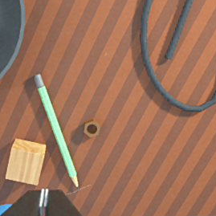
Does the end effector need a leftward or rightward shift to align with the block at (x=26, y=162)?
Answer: left
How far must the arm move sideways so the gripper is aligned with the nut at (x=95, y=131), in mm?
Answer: right: 41 millimeters
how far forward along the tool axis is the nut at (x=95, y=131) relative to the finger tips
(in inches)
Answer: around 8.0 inches
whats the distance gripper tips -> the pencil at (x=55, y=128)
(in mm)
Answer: around 202 millimeters
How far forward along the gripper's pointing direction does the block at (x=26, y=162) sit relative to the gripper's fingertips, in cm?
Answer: around 17.3 centimeters
